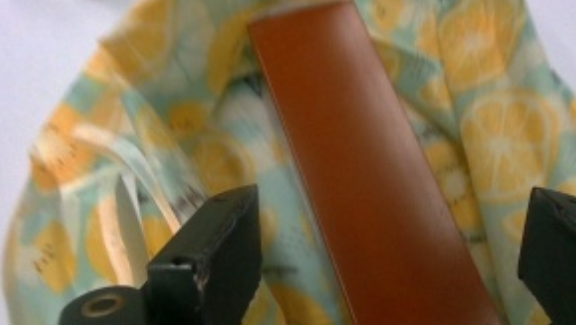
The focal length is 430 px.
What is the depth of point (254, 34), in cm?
17.9
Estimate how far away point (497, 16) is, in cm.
19.4
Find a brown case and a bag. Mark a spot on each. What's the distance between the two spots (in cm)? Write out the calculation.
Brown case: at (385, 218), depth ≈ 15.8 cm
Bag: at (515, 128), depth ≈ 17.7 cm
Difference across the image ≈ 6.6 cm
Depth difference = 17.7 - 15.8 = 1.9 cm
Distance = √(difference across the image² + depth difference²) = √(6.6² + 1.9²) = 6.9 cm
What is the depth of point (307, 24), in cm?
18.3
